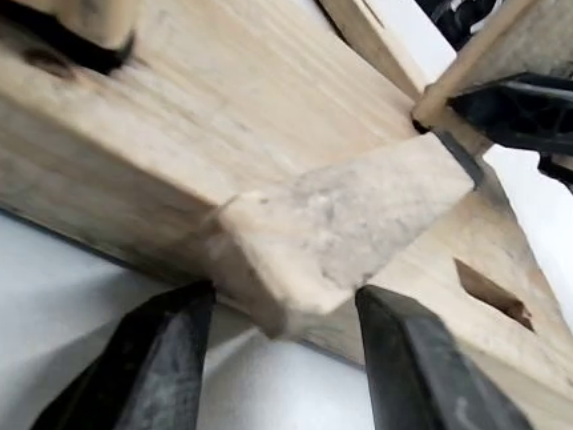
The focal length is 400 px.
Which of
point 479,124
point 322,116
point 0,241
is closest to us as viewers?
point 0,241

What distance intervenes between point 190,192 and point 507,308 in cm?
12.3

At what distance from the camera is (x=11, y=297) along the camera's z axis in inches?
3.08

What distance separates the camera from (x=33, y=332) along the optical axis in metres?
0.077

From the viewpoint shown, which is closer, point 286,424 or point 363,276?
point 363,276

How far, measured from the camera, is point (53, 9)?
6.9cm

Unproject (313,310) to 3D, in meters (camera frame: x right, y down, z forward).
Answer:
(0.004, 0.016, 0.064)

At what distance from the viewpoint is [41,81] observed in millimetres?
71

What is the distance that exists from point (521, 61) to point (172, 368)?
0.184 meters

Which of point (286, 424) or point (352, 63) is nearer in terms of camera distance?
point (286, 424)

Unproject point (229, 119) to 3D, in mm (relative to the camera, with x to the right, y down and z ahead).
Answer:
(-14, -23, 98)

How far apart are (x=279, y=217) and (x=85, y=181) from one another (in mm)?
40

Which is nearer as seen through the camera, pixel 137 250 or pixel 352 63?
pixel 137 250

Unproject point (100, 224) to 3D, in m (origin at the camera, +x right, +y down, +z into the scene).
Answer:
(-0.041, 0.002, 0.088)

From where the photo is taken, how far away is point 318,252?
0.071m

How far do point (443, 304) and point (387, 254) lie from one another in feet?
0.138

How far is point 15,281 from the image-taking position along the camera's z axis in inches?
3.15

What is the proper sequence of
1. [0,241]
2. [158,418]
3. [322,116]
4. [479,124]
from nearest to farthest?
[158,418] < [0,241] < [322,116] < [479,124]

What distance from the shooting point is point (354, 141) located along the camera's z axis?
137 millimetres

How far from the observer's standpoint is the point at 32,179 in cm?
8.0

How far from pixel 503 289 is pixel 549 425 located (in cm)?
5.0

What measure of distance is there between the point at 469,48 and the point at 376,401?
158 millimetres

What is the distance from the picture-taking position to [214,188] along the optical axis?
8.3cm
